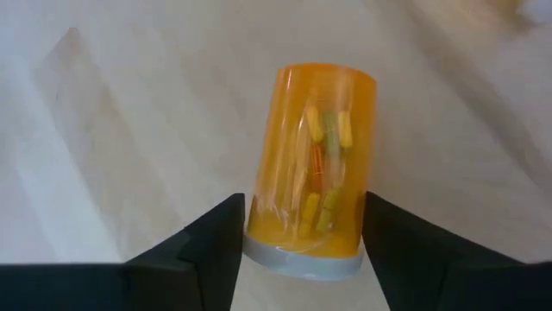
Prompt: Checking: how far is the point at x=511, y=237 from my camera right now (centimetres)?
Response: about 10.2 cm

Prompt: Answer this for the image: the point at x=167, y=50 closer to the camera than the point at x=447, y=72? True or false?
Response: false

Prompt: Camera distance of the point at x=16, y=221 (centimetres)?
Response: about 18.8 cm

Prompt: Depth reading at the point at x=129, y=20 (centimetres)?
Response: about 16.0 cm

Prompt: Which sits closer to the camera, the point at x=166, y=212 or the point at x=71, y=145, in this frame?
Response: the point at x=166, y=212

